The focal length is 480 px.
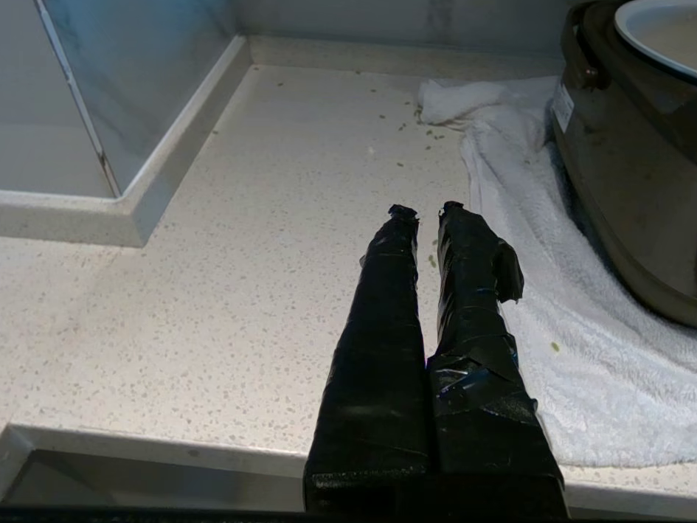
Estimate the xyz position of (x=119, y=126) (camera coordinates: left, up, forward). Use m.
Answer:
(0.194, 0.115, 0.421)

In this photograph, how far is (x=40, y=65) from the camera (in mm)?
350

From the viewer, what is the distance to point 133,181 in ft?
1.466

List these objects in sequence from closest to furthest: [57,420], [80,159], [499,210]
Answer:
[57,420] → [80,159] → [499,210]

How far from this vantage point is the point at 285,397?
0.345m

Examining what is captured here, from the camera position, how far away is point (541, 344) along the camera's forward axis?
37.6 cm

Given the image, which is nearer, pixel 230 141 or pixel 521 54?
pixel 230 141

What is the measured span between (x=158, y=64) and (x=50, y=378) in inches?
12.03

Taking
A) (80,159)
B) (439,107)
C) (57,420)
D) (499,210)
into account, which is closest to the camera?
(57,420)

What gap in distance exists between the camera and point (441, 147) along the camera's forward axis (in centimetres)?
59.0

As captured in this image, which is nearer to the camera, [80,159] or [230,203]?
[80,159]

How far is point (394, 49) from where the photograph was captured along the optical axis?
0.724 m

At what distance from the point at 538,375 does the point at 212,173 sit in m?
0.386

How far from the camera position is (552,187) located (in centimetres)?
51.1

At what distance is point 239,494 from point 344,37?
62.7cm

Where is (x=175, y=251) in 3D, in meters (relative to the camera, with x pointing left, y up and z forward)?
(0.157, 0.008, 0.447)

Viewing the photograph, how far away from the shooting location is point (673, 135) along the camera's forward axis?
0.305 metres

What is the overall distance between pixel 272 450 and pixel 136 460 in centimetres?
10.2

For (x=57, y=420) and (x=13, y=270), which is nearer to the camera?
(x=57, y=420)

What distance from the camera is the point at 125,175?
43.6cm

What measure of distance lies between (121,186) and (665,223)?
430 mm

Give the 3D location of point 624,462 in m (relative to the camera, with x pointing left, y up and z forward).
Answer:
(-0.181, -0.132, 0.308)

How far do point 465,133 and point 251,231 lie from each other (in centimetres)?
30.9
